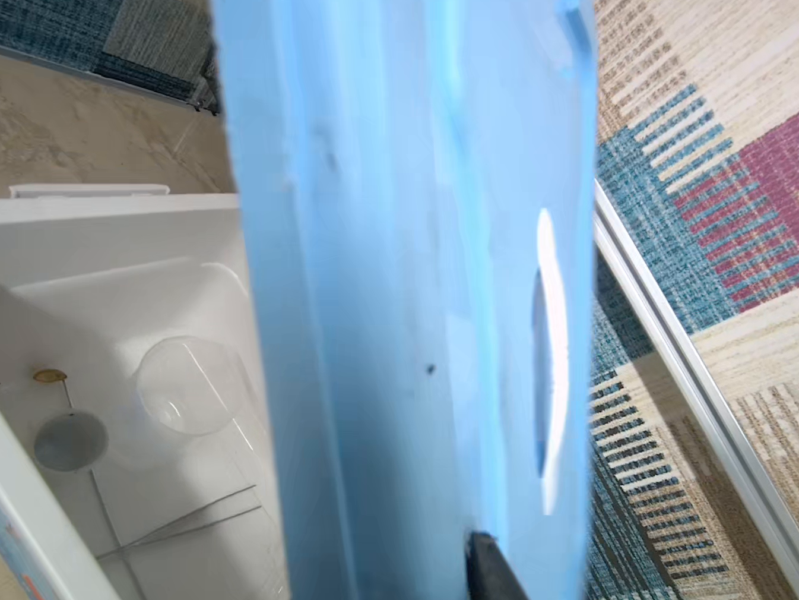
finger alignment to the blue lid at (412,100) - 0 centimetres right / 9 centimetres up
depth reading for the blue lid at (412,100) - 6 centimetres
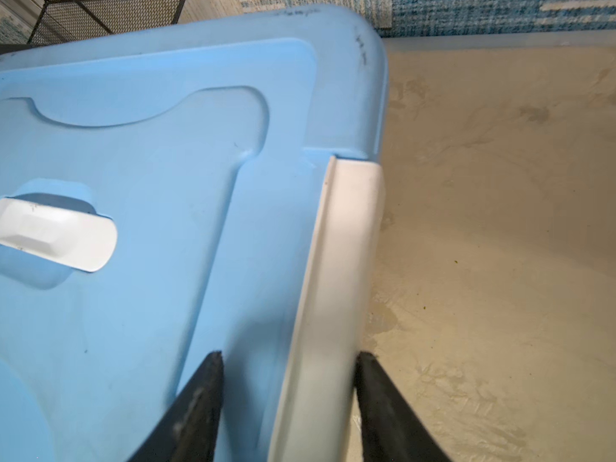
finger alignment to the blue lid at (182,129) - 5 centimetres left / 6 centimetres up
depth reading for the blue lid at (182,129) - 14 centimetres
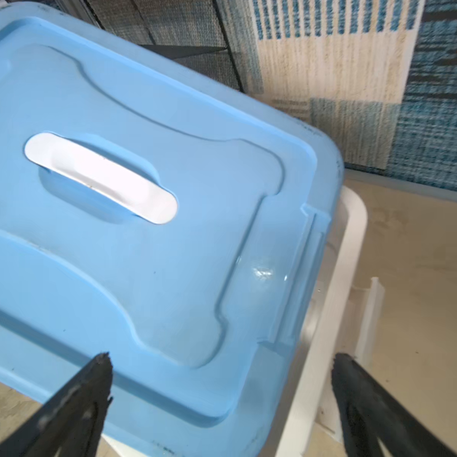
depth reading for the blue lid at (9,264) - 16 centimetres
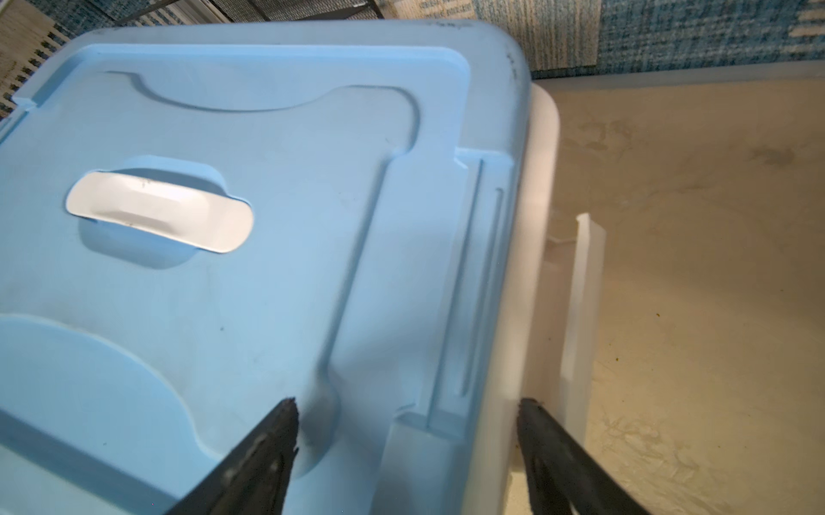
depth reading for the blue lid at (356,127) - 13 centimetres
